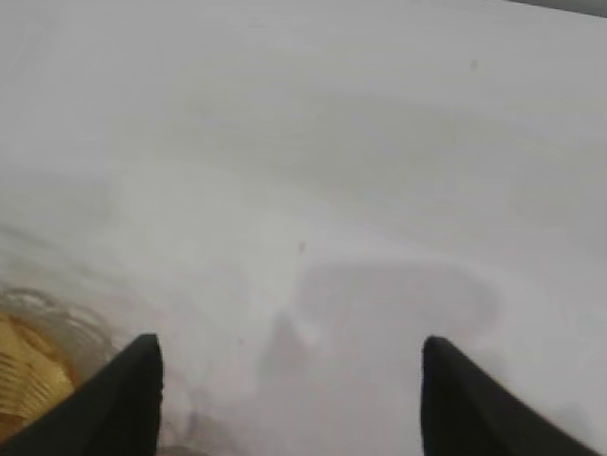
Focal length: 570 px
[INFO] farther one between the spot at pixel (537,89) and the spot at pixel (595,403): spot at pixel (537,89)
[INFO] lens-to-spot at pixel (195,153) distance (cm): 30.6
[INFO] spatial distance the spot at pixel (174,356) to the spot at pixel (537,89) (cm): 22.1
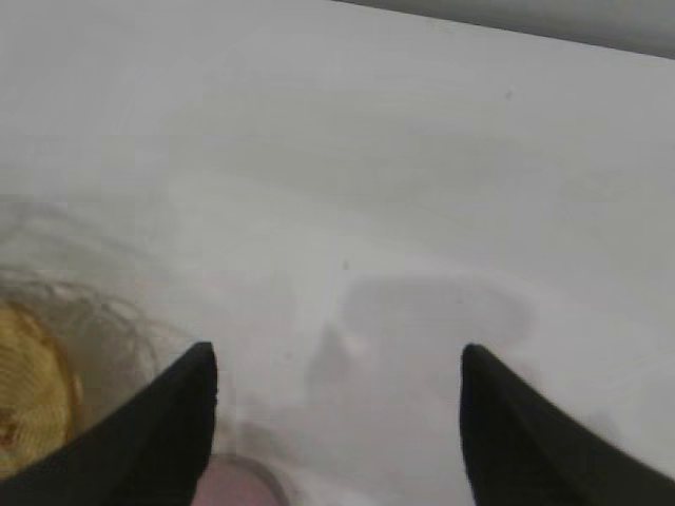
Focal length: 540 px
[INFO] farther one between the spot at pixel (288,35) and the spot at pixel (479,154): spot at pixel (288,35)
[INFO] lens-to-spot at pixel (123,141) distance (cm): 32.6
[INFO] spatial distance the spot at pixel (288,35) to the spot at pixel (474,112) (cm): 12.6
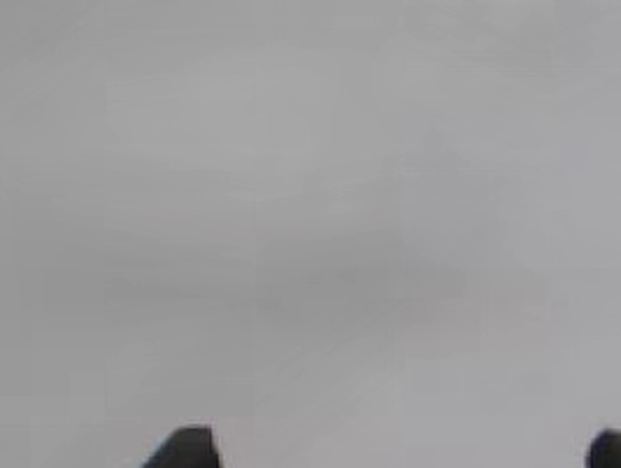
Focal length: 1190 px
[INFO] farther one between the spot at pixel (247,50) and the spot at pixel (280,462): spot at pixel (247,50)
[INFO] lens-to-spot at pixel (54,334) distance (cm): 34.7
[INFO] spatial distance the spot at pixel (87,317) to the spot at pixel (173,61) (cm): 8.8
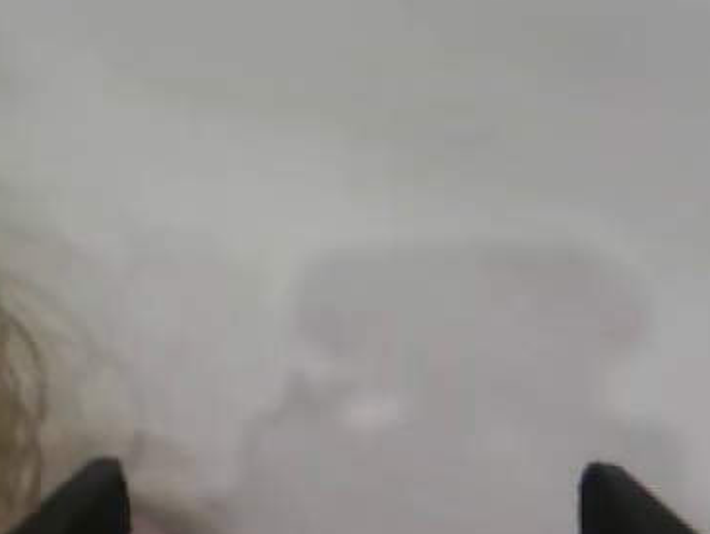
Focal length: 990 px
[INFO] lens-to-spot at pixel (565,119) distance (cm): 26.8
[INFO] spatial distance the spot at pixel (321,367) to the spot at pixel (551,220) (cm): 7.2
